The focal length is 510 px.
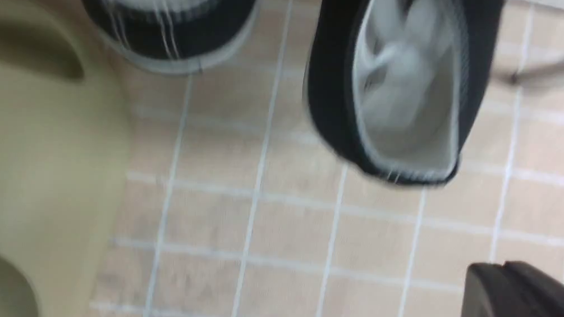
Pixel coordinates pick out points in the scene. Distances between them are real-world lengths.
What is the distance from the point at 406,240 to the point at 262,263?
3.46 inches

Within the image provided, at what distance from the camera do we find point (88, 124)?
26.4cm

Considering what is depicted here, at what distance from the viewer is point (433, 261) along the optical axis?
1.008 ft

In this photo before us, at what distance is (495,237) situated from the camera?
0.31 meters

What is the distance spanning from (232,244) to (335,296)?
6.9 cm

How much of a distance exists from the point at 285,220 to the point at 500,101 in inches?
6.08

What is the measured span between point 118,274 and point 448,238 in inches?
7.78

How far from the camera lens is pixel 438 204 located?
31.1cm

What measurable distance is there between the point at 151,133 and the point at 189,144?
23mm

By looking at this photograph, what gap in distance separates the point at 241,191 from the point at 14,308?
137mm

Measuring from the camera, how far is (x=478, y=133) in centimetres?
31.7

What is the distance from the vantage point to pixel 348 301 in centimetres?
30.2

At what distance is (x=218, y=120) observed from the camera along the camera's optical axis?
30.6cm

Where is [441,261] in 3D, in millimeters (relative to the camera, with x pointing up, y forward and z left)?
(-63, 308, -97)

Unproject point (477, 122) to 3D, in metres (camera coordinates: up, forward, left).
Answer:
(0.023, 0.317, -0.121)

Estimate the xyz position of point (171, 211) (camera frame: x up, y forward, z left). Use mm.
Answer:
(-31, 299, 65)

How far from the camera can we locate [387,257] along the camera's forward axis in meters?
0.31

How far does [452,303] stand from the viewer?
306 mm
